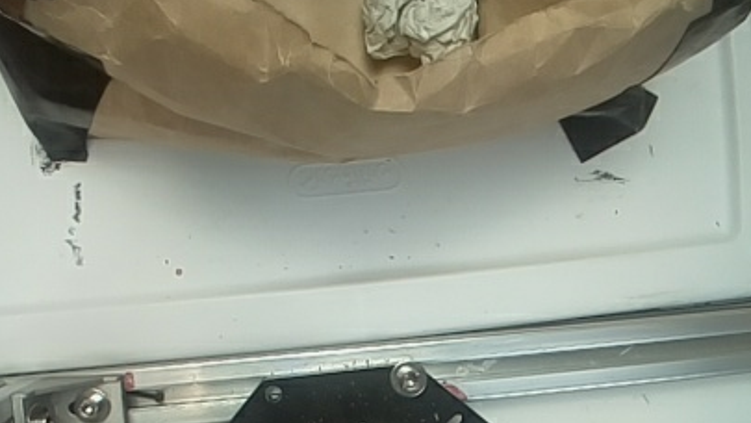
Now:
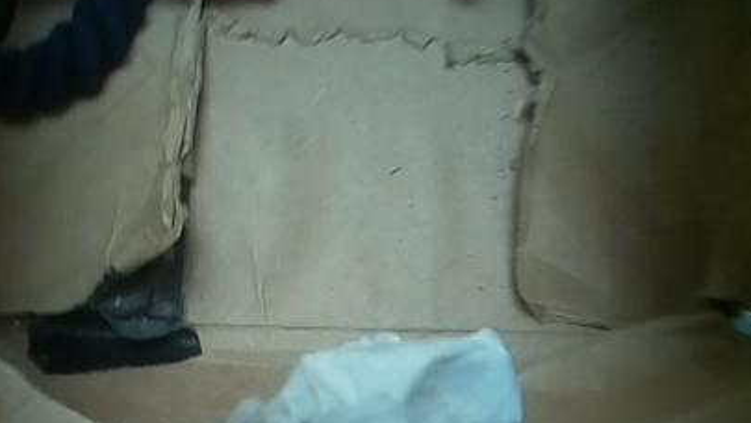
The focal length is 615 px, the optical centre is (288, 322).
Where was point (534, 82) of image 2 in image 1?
out of view
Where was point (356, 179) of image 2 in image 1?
[362, 12]
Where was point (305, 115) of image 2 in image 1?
out of view
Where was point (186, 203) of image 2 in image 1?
hidden
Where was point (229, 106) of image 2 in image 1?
out of view
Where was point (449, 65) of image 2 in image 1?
out of view
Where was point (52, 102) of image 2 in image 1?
out of view
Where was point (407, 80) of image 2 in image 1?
out of view
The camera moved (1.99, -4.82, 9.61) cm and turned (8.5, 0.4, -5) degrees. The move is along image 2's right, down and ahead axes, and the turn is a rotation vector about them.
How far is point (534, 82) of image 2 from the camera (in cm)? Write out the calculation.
Same point in image 1: out of view, so can't triangulate
Depth ≈ 17.9 cm
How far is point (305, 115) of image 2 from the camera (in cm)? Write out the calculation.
Same point in image 1: out of view, so can't triangulate
Depth ≈ 18.7 cm
